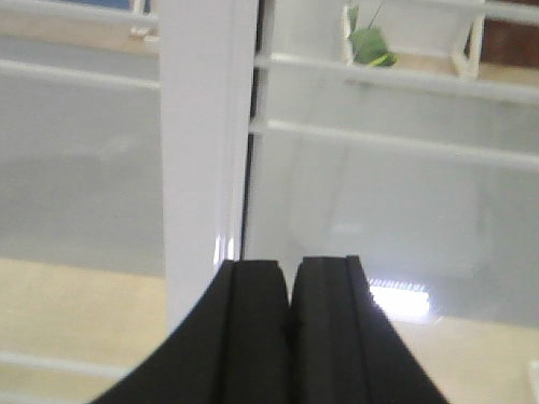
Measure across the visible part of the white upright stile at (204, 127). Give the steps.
True size ≈ 7.8 cm
Endpoints: (161, 127), (247, 127)
Size in pixels = 247 - 161 = 86 px
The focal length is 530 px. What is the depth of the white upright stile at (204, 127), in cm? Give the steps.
Distance = focal length · true size / size in pixels = 530 · 7.8 / 86 = 48.1 cm
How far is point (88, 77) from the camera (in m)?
0.50
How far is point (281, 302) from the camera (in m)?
0.10
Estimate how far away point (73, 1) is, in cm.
45.8
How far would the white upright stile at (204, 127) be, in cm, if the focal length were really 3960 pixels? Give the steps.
Distance = focal length · true size / size in pixels = 3960 · 7.8 / 86 = 359.2 cm
